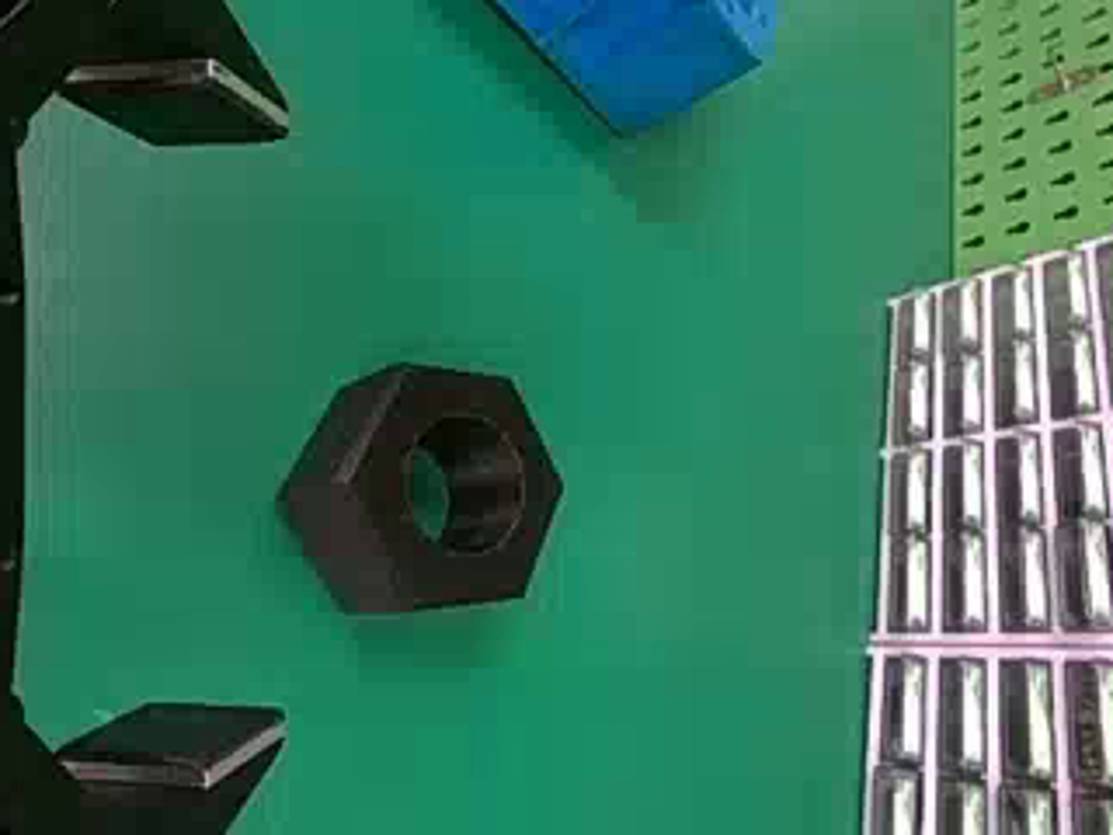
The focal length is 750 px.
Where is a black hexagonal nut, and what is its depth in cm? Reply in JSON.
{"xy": [419, 408], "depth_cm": 26.5}
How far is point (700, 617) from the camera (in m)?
0.440
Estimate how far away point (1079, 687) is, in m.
0.475
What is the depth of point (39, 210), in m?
0.229
